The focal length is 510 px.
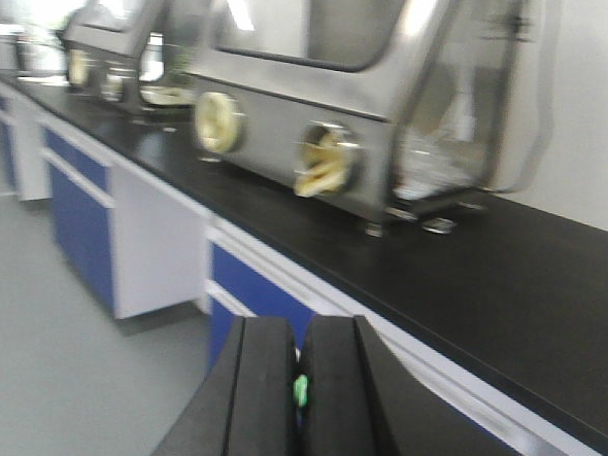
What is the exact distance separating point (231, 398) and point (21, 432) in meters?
1.582

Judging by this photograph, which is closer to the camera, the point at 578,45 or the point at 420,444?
the point at 420,444

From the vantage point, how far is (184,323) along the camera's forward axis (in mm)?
1903

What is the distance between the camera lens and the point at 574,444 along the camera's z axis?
21.72 inches

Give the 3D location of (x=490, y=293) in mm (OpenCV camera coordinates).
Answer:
(270, 96, 751)

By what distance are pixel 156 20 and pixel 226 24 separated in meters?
0.548

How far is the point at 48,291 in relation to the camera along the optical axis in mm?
2060

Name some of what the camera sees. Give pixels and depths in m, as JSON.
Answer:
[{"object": "green spoon", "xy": [300, 389], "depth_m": 0.098}]

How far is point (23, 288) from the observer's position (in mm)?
2073

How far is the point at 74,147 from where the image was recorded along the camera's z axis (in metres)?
1.824

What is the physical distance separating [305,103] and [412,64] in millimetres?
226

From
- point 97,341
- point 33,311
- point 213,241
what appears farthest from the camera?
point 33,311

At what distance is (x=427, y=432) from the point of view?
79mm

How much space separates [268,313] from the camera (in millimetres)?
942

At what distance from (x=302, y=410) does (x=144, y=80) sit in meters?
1.816

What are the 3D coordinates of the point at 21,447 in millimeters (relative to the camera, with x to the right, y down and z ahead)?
(-736, 572, 1342)

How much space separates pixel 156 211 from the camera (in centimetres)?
172.9

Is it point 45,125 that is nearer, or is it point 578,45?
point 578,45
